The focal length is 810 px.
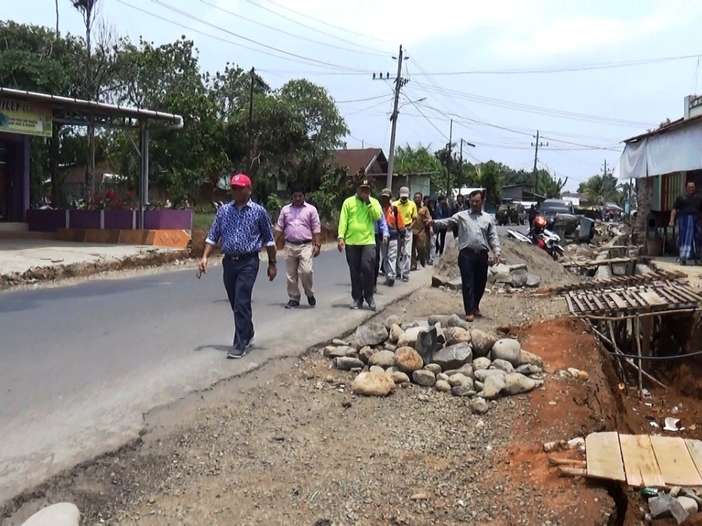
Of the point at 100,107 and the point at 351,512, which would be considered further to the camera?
the point at 100,107

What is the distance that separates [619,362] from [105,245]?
45.4 feet

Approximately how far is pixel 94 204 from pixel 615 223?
2210 centimetres

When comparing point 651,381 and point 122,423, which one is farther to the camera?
point 651,381

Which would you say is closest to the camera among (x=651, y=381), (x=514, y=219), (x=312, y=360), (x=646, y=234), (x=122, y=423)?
(x=122, y=423)

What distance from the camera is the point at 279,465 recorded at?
4.98 metres

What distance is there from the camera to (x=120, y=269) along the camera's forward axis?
16.7 meters

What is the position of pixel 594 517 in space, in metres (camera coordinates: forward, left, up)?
(4.44, -1.31, -1.37)

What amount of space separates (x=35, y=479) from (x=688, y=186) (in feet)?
41.2

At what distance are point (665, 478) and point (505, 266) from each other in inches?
429

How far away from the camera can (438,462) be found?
17.1ft

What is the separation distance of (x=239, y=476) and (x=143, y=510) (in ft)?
2.02

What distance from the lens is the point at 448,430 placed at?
589cm

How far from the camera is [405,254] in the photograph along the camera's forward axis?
14280 millimetres

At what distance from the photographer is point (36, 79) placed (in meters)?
26.0

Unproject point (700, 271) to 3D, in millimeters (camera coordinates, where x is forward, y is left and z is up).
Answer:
(13161, -5560, -128)

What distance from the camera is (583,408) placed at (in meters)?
6.39

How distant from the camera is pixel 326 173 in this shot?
109ft

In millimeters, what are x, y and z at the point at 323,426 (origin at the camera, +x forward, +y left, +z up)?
(5762, 192, -1161)

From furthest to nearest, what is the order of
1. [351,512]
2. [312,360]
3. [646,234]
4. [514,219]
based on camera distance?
[514,219]
[646,234]
[312,360]
[351,512]

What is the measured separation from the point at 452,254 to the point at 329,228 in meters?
13.6

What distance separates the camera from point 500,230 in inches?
1353

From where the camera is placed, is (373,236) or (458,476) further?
(373,236)
